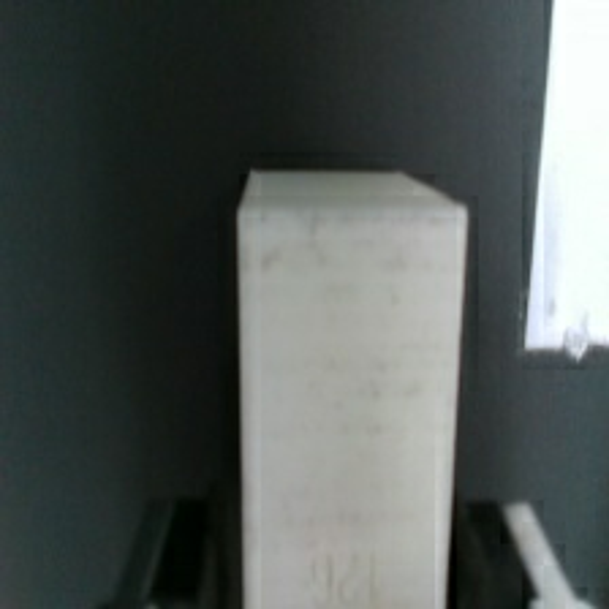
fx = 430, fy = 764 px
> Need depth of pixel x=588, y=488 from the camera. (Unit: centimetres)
10.3 centimetres
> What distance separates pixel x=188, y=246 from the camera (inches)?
3.5 inches
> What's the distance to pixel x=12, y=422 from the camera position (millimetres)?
90 millimetres
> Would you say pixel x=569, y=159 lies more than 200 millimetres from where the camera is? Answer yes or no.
no
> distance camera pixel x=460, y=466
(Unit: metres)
0.100 metres
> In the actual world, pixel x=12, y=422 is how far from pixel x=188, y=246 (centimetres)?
4.3 centimetres
